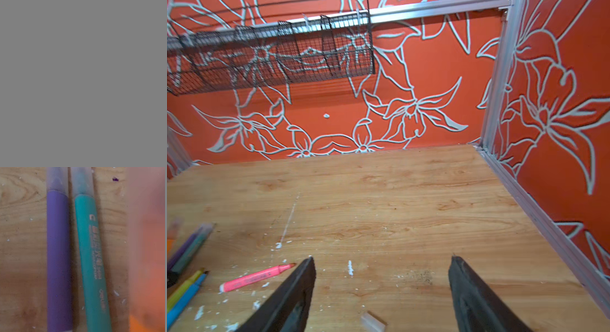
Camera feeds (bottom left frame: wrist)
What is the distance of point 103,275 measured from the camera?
0.138 metres

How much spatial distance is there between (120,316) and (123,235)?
0.184 feet

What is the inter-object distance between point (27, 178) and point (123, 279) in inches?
4.49

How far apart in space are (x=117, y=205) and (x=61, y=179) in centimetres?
4.6

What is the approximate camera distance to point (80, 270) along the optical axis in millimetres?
152

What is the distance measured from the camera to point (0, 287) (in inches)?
6.81

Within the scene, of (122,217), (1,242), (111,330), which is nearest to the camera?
(111,330)

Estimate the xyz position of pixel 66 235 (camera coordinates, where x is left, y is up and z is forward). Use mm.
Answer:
(10, 9, 153)

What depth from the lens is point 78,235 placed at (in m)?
0.149

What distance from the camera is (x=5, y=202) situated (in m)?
0.192

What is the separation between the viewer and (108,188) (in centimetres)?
16.1

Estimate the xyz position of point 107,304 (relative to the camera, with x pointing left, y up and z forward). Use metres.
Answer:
(-0.017, -0.035, 0.131)

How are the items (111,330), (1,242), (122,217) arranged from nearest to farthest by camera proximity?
1. (111,330)
2. (122,217)
3. (1,242)

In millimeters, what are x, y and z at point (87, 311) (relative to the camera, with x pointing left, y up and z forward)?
(-4, -37, 130)

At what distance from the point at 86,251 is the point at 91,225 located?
1.9cm

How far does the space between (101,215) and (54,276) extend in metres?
0.056

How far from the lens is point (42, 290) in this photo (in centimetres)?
16.0

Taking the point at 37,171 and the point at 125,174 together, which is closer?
the point at 125,174

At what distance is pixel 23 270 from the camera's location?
0.557 ft

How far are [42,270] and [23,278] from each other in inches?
0.59

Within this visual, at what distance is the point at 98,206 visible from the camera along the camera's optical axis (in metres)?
0.160

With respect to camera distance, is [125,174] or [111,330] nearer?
[111,330]
